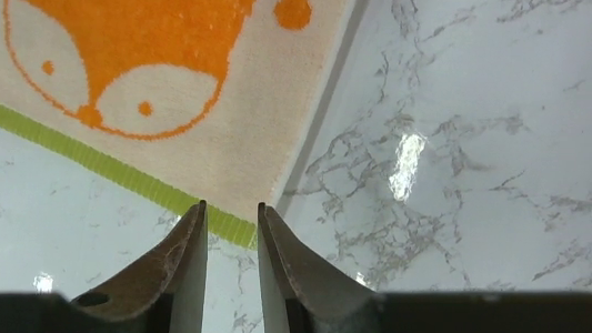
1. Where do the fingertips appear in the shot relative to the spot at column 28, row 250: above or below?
above
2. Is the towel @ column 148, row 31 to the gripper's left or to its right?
left
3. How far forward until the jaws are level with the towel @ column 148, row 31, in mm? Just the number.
124
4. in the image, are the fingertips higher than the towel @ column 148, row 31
no
